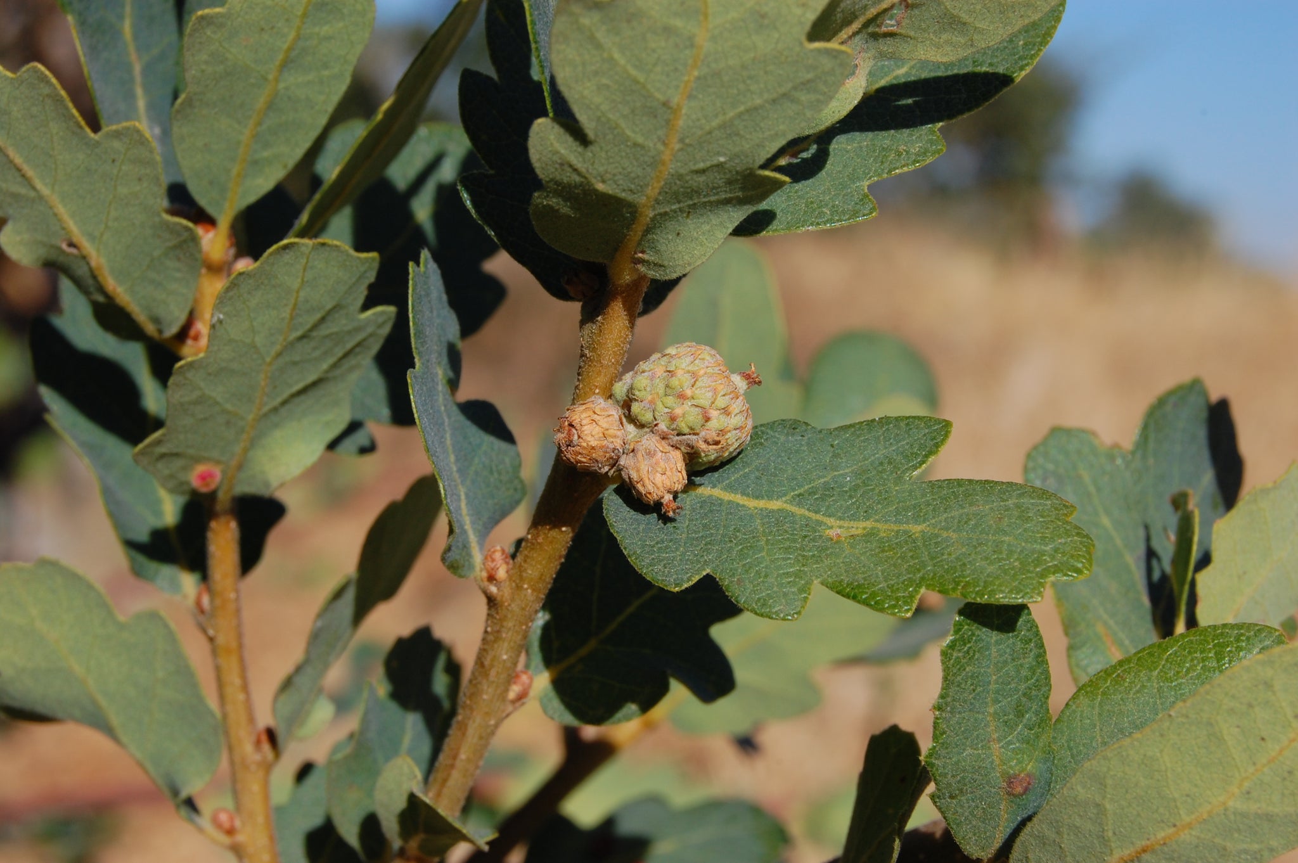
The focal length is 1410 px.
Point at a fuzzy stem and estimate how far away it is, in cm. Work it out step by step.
Pixel: (533, 558)
Edge pixels: (444, 811), (635, 270)
Size in the image = sqrt((635 - 444)^2 + (811 - 270)^2) = 574 px
True size ≈ 6.5 cm
Distance from the camera = focal length * true size / size in the image = 1410 * 6.5 / 574 = 16.0 cm
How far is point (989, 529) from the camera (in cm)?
13.9
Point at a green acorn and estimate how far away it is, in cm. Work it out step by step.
Pixel: (689, 402)
Edge pixels: (625, 375), (751, 429)
Size in the image = sqrt((751 - 625)^2 + (429 - 375)^2) = 137 px
True size ≈ 1.5 cm
Distance from the camera = focal length * true size / size in the image = 1410 * 1.5 / 137 = 15.4 cm
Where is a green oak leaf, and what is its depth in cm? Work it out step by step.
Pixel: (853, 526)
Edge pixels: (608, 518), (1087, 537)
Size in the image = sqrt((1087 - 608)^2 + (537 - 518)^2) = 479 px
True size ≈ 4.9 cm
Distance from the camera = focal length * true size / size in the image = 1410 * 4.9 / 479 = 14.4 cm
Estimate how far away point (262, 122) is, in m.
0.172
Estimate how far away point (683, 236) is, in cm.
14.4
